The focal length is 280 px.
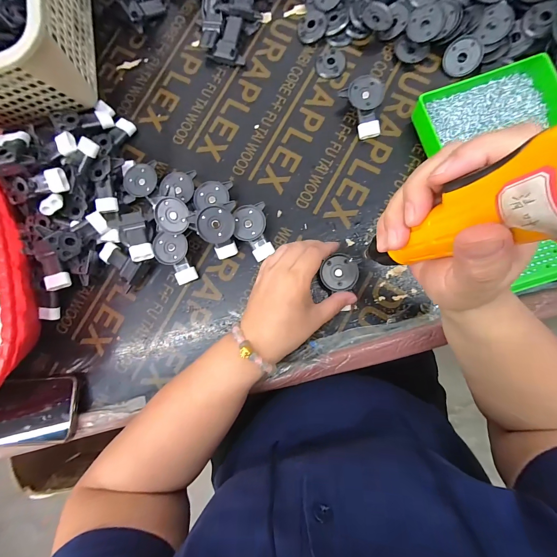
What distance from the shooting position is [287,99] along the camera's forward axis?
380 millimetres

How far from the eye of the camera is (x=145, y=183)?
359 millimetres

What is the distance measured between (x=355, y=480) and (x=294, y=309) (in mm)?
144

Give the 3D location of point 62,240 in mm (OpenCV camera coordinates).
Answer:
(-252, -45, 324)

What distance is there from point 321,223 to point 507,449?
307 millimetres

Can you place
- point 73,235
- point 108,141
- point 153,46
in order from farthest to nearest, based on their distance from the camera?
point 153,46 > point 108,141 > point 73,235

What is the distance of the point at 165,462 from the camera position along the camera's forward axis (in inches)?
10.76

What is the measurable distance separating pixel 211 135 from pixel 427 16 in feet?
1.031

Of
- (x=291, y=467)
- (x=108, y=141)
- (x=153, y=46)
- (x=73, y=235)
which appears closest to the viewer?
(x=291, y=467)

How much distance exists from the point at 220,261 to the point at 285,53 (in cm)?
30.8

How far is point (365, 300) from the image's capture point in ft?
1.129

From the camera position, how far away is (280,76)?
0.385m

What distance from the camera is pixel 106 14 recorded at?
0.408 metres

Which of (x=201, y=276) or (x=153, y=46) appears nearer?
(x=201, y=276)

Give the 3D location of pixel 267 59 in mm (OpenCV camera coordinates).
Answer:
(-16, -307, 390)

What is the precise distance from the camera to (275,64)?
388 millimetres

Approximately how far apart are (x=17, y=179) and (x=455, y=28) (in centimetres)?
55.4

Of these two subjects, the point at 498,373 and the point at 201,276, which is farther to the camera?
the point at 201,276

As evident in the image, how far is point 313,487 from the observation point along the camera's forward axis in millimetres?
212

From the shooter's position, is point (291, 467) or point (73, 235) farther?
point (73, 235)

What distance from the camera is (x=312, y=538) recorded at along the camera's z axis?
176 mm

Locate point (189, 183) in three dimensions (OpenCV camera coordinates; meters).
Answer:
(-0.113, -0.120, 0.352)

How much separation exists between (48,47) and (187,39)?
0.190 meters
